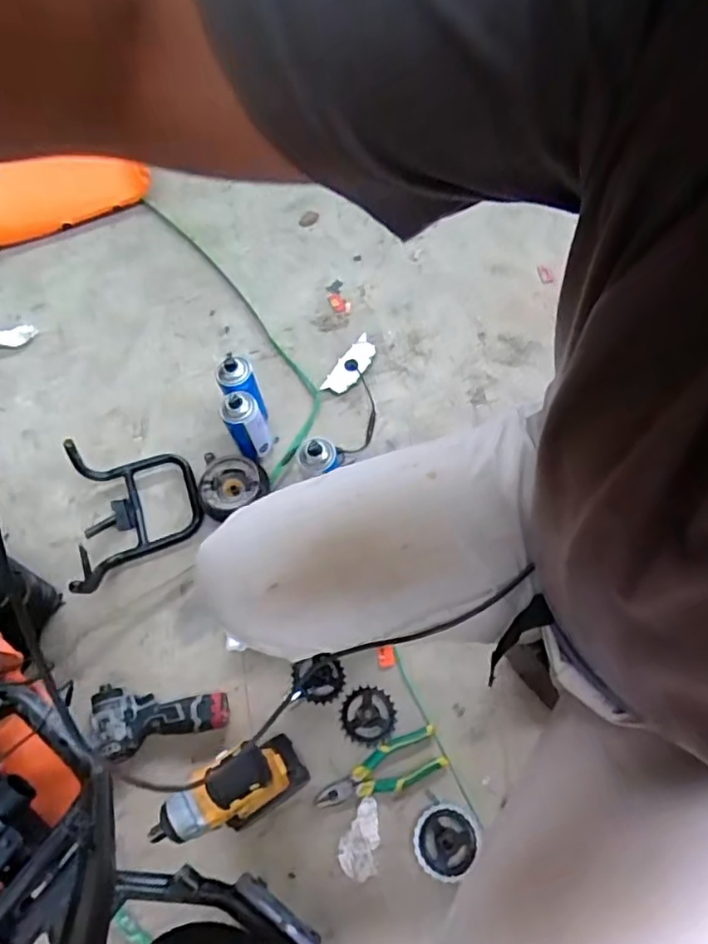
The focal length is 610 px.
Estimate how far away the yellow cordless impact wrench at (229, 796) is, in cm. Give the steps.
Edges: (150, 842), (292, 747)
True span across the line of sight ≈ 21.8 cm
Span in the image = √((292 − 150)² + (842 − 747)²) = 171 px
Distance = focal length × true span ÷ span in the image = 610 × 21.8 ÷ 171 = 77.8 cm
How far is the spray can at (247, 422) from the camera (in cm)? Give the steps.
Edges: (230, 393), (264, 458)
True span across the line of sight ≈ 12.4 cm
Span in the image = √((264 − 230)² + (458 − 393)²) = 73 px
Distance = focal length × true span ÷ span in the image = 610 × 12.4 ÷ 73 = 103.6 cm
